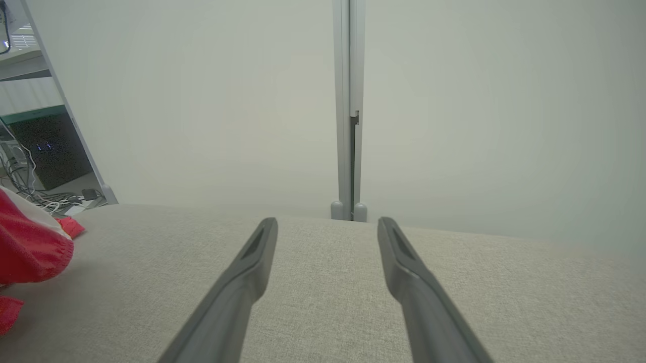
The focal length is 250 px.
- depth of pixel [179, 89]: 0.719 meters
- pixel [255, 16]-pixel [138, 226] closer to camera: pixel [138, 226]
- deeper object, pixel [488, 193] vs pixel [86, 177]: pixel [86, 177]
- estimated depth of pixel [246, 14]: 0.586 meters
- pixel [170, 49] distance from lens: 0.669 meters
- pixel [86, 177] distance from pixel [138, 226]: 1.964 meters
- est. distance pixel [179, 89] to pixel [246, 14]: 0.295 meters
